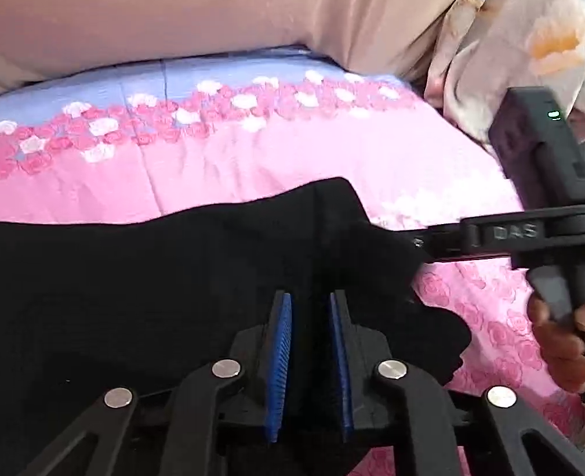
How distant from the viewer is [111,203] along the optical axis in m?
0.283

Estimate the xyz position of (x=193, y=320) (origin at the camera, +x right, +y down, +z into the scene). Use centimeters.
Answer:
(-5.0, 4.2, 17.4)

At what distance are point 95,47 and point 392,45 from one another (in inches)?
20.80

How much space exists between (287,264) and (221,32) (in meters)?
0.399

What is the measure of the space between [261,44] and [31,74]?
1.208ft

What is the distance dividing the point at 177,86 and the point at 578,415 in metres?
0.608

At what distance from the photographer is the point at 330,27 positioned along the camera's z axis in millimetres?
538

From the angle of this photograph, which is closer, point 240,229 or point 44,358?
point 44,358

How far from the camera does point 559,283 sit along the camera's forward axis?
0.527 ft

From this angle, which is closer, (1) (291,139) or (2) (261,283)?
(2) (261,283)

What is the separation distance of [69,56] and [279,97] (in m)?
0.309

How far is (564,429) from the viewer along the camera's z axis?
0.651 ft

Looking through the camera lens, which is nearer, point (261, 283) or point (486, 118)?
point (261, 283)

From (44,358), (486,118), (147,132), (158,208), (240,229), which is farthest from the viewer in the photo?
(486,118)

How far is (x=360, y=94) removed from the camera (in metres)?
0.579

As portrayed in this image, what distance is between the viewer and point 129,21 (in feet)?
1.138

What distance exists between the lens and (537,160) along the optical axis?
0.167m

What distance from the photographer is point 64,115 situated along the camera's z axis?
0.359 meters

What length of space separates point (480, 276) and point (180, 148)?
0.336m

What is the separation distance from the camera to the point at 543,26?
44.2cm

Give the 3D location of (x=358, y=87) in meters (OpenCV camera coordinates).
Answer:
(0.117, -0.269, 0.594)

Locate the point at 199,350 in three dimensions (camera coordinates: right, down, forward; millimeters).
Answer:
(-46, 55, 164)

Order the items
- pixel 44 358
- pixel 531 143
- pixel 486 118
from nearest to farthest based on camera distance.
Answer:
pixel 44 358 < pixel 531 143 < pixel 486 118
